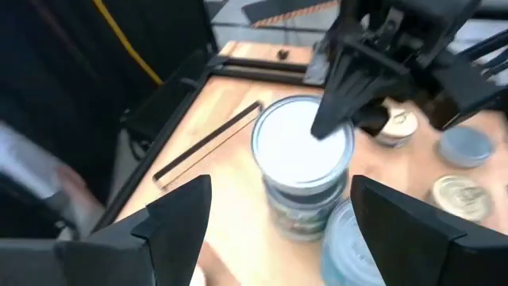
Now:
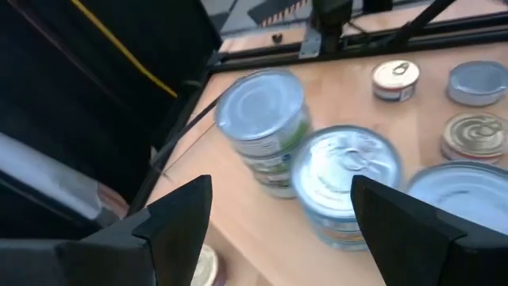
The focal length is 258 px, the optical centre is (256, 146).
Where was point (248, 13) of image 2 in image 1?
[243, 8]
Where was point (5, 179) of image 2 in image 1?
out of view
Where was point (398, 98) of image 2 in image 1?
[394, 145]
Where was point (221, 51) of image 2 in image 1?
[222, 53]
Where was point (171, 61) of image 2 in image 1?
[157, 43]
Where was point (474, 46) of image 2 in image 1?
hidden
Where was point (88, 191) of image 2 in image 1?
[44, 167]
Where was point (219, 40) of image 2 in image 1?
[212, 33]
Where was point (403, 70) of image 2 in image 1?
[403, 119]
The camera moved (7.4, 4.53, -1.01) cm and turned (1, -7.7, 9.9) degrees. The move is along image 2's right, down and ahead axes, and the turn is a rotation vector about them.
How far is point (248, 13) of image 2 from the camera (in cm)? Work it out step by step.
Same point in image 1: (243, 8)
Lens distortion: small
With the camera's turn undone = (243, 8) rotated by (-1, 7.7, -9.9) degrees = (255, 15)
Parallax in x = 255 - 248 = 7 px, too small to triangulate
Depth ≈ 308.1 cm
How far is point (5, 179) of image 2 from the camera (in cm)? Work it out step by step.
Same point in image 1: out of view, so can't triangulate
Depth ≈ 103.3 cm
